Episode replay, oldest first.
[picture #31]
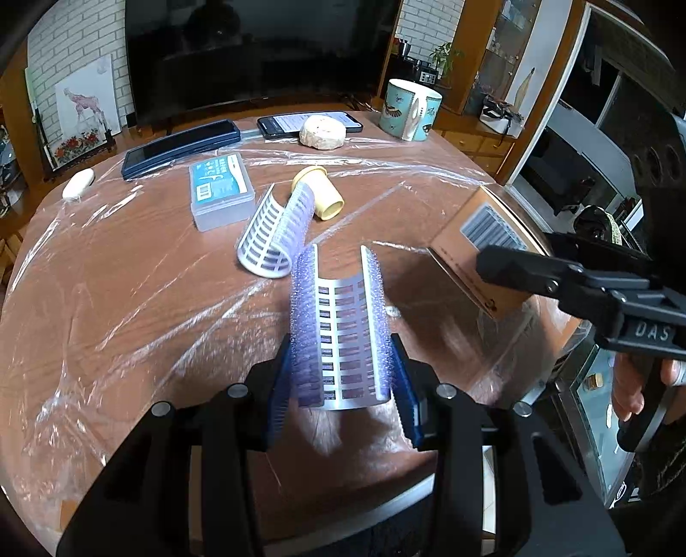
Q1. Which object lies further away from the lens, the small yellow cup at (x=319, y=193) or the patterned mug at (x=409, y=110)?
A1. patterned mug

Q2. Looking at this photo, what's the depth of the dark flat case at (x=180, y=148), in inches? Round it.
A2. 9

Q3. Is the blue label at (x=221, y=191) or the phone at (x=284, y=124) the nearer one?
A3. blue label

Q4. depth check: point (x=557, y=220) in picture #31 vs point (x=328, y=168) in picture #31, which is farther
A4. point (x=557, y=220) in picture #31

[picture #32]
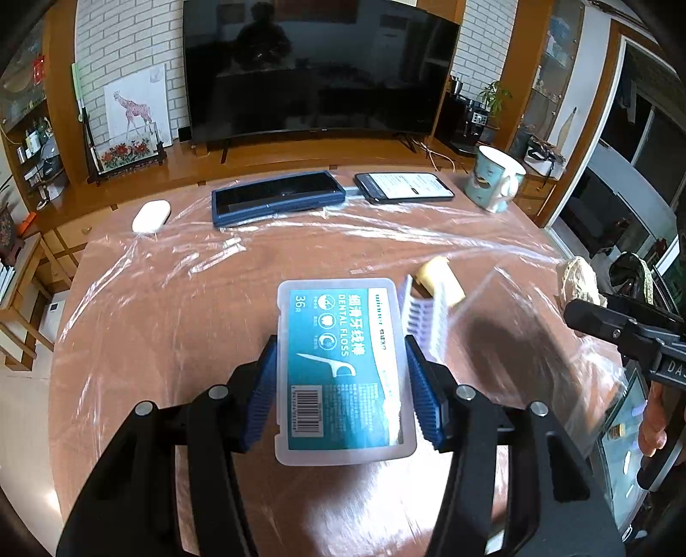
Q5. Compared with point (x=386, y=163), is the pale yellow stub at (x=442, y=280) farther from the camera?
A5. nope

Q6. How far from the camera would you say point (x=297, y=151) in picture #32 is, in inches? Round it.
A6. 42

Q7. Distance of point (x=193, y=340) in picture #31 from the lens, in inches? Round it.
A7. 6

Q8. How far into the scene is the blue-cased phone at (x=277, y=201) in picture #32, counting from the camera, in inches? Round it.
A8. 11

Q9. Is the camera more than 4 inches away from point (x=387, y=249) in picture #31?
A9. yep

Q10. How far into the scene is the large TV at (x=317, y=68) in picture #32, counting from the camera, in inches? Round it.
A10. 34

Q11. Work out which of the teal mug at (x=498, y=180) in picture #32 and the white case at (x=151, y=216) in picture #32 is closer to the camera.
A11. white case

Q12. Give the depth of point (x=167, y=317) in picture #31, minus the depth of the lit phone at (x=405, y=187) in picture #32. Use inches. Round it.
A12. -8

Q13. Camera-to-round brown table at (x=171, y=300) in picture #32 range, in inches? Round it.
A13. 8

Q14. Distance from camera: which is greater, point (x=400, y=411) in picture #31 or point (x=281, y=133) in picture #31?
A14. point (x=281, y=133) in picture #31

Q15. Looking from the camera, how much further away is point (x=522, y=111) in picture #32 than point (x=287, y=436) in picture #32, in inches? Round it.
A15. 48

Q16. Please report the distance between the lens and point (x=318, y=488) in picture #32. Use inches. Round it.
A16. 5

